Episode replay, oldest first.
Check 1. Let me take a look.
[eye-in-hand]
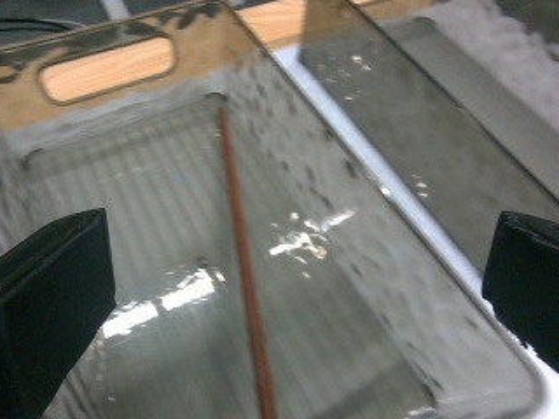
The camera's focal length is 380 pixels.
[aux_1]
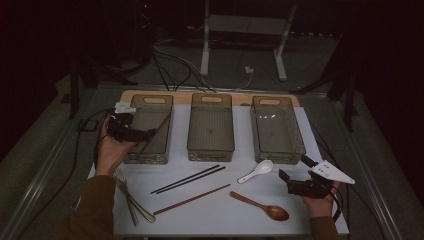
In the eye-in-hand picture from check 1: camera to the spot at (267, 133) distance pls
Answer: 25.0 centimeters.
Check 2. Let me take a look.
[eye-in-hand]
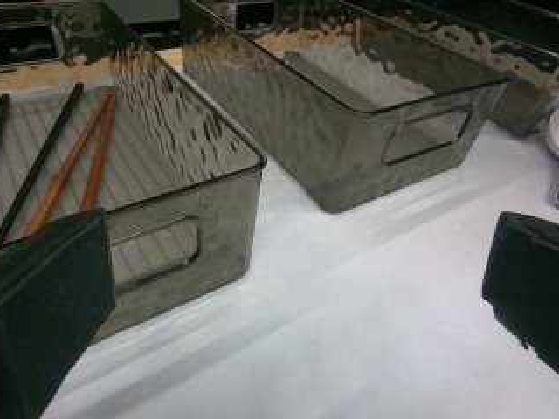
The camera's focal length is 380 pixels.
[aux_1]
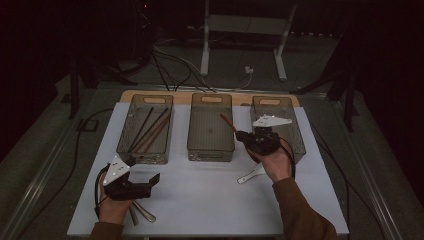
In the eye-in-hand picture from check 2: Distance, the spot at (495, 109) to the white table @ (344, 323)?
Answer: 30.0 centimeters.
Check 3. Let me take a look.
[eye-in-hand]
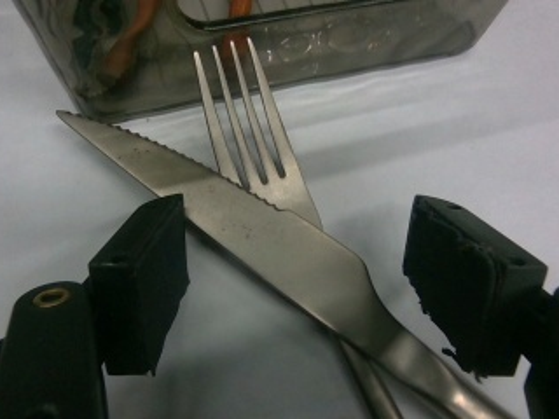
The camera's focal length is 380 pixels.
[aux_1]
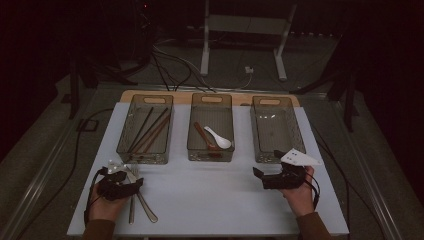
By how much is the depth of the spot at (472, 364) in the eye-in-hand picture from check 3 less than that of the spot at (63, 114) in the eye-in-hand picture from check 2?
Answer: 23.0 centimeters.
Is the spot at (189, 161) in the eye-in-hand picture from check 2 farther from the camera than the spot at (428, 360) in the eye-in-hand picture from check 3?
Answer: Yes.
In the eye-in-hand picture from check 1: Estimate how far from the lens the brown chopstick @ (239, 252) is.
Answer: 22.0 centimeters.
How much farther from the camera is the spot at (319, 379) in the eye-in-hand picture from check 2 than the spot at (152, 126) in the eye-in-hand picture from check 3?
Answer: 5.6 centimeters.
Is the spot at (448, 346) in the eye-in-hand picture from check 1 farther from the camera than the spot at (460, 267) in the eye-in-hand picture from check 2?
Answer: No.
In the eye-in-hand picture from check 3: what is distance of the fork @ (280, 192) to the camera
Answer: 10.0 centimeters.
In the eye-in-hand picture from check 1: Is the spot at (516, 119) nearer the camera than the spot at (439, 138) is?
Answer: No.
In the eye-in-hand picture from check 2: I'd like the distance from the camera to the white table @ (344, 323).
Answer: 20.0 centimeters.
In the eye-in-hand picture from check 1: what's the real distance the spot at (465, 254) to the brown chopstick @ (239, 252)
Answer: 14.0 centimeters.
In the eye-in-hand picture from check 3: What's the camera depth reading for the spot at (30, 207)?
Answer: 10.7 centimeters.
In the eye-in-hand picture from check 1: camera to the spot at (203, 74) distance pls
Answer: 27.7 centimeters.
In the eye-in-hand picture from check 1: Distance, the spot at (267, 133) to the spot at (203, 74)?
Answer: 7.4 centimeters.
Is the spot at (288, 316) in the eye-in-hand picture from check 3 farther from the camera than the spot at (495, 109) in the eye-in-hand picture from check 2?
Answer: No.
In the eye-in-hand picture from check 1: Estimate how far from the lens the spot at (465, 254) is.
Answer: 24.1 centimeters.
